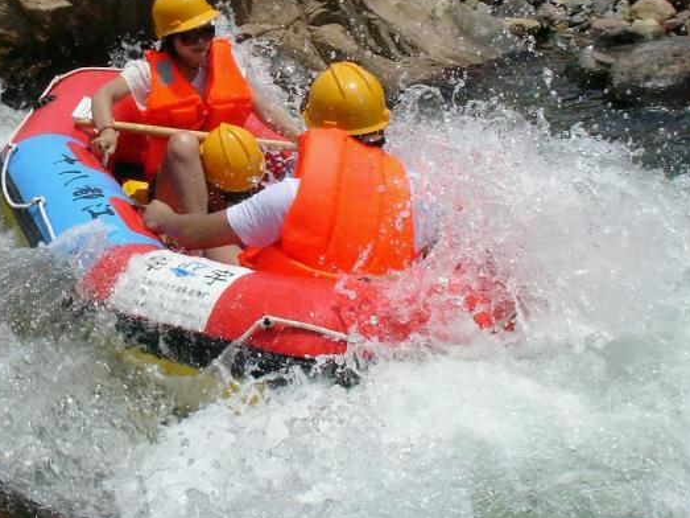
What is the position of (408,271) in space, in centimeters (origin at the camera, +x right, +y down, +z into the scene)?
(21, 4, 386)

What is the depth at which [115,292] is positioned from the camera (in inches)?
157

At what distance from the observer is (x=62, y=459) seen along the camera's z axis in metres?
3.55

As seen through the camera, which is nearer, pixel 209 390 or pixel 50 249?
pixel 209 390

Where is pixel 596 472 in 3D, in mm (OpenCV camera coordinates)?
(754, 639, 3537)

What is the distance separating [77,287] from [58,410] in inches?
21.9

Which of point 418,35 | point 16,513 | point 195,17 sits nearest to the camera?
point 16,513

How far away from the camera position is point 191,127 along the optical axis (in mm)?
5238

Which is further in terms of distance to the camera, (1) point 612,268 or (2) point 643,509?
(1) point 612,268

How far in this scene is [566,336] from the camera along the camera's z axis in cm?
408

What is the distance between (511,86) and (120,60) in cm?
249

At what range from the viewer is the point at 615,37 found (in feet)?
25.4

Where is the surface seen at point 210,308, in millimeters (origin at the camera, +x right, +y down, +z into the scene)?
(-453, 166, 3783)

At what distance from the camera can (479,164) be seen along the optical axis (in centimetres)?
464

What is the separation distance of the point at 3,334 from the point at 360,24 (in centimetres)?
387

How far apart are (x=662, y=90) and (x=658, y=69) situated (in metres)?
0.16

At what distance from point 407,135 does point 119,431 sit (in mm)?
2577

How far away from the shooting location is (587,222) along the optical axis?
4.41 meters

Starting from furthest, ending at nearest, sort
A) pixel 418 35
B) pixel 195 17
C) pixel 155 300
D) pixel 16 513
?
pixel 418 35 → pixel 195 17 → pixel 155 300 → pixel 16 513

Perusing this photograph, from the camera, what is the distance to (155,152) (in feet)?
17.7

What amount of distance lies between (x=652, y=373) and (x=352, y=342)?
3.56 ft

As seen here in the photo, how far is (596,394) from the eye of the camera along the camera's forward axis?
3.87 meters

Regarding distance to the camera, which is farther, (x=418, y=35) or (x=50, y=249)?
(x=418, y=35)
